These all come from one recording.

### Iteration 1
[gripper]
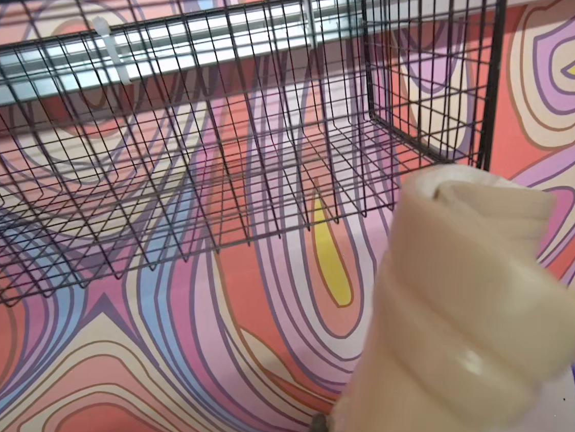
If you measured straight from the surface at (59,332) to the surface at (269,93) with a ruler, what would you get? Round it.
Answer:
0.30 metres
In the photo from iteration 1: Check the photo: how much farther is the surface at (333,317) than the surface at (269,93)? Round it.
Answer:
0.09 metres

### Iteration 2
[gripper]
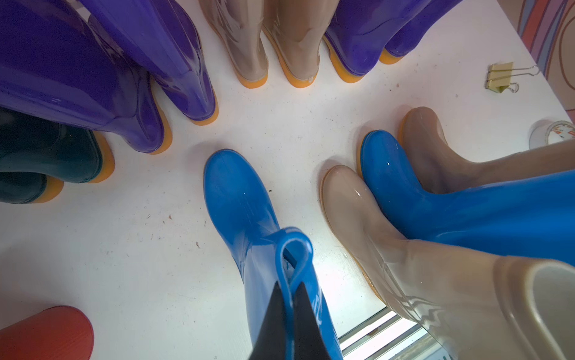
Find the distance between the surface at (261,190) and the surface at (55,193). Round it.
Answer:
0.33 metres
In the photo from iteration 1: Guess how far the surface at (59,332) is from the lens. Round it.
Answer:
0.36 metres

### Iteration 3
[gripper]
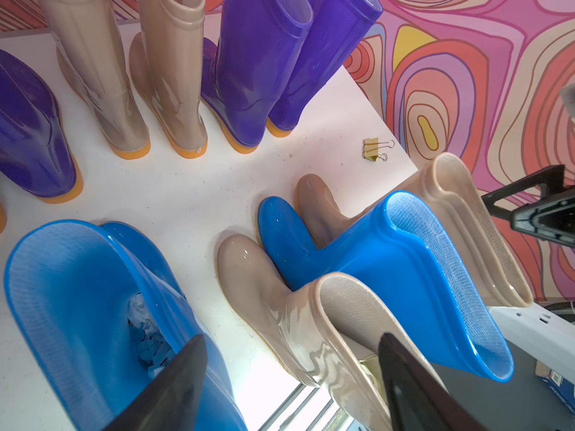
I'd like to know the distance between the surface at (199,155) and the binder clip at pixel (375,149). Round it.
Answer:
0.41 metres
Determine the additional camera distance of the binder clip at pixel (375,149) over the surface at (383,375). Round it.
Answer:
0.50 metres
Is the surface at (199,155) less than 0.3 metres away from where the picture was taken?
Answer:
No

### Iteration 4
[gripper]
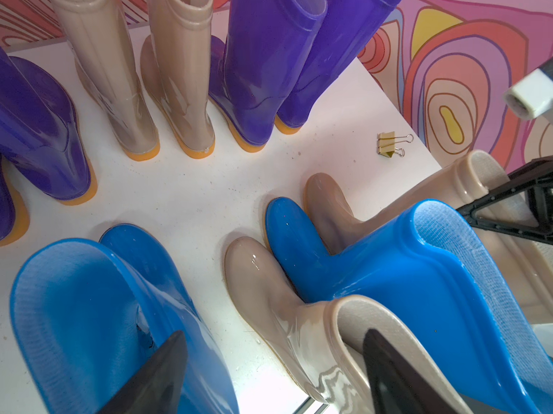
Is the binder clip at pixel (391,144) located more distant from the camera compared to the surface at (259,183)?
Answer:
Yes
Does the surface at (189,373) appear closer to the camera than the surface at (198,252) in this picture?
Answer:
Yes
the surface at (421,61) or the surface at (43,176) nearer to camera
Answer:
The surface at (43,176)
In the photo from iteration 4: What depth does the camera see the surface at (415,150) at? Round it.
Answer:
0.59 metres
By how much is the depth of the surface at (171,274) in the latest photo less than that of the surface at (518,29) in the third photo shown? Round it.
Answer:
0.09 metres

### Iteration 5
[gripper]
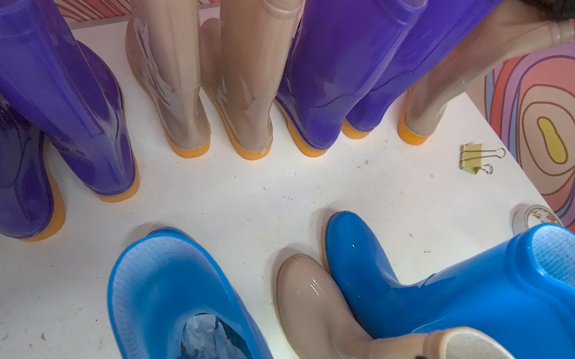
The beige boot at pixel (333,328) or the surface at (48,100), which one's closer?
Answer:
The surface at (48,100)
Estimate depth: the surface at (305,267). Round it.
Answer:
0.37 metres
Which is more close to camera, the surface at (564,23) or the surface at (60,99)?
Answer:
The surface at (60,99)

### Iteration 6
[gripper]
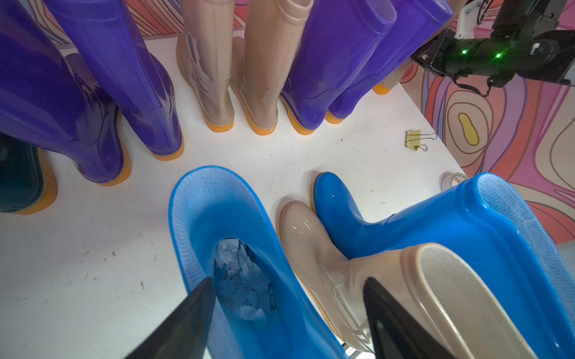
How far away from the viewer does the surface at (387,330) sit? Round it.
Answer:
0.08 metres
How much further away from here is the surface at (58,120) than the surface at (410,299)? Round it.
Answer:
0.06 metres
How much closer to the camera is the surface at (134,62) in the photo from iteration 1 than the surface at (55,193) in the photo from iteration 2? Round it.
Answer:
0.08 metres
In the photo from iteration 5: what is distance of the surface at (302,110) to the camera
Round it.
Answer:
0.45 metres
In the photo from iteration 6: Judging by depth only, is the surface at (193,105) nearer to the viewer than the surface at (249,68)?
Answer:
No
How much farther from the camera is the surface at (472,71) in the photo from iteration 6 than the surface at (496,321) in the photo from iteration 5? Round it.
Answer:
0.19 metres
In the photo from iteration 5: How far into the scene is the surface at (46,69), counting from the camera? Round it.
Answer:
0.20 metres
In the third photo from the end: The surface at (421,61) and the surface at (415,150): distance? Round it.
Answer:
0.20 metres
